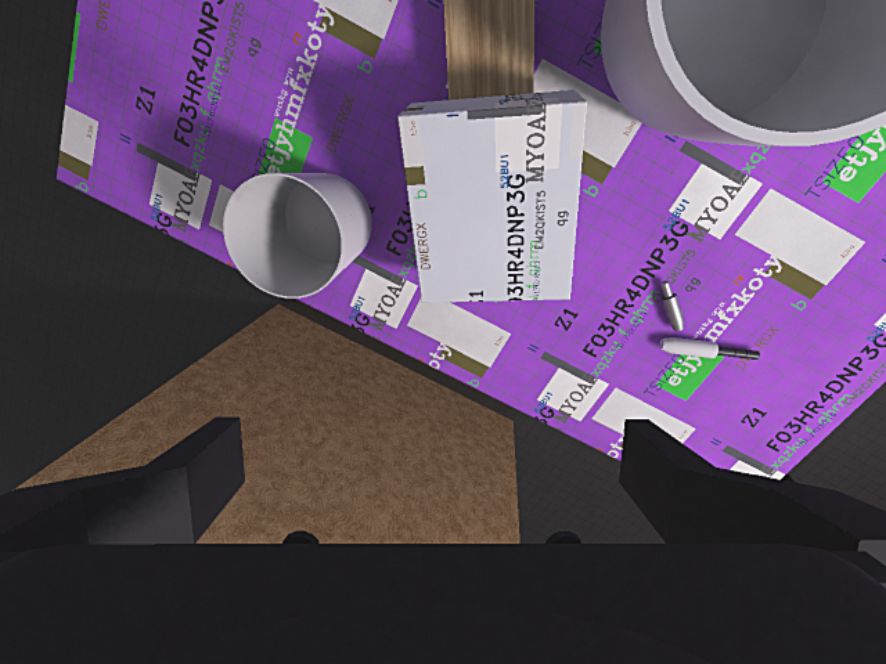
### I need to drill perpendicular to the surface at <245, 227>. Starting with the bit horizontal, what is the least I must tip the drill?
approximately 2 deg

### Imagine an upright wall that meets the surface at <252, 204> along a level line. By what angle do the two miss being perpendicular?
approximately 88 deg

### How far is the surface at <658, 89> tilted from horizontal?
approximately 89 deg

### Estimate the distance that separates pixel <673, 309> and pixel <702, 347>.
approximately 36 mm

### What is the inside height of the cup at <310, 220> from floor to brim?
approximately 71 mm

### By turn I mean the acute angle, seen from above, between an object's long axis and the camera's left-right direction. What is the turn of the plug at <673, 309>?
approximately 65 deg

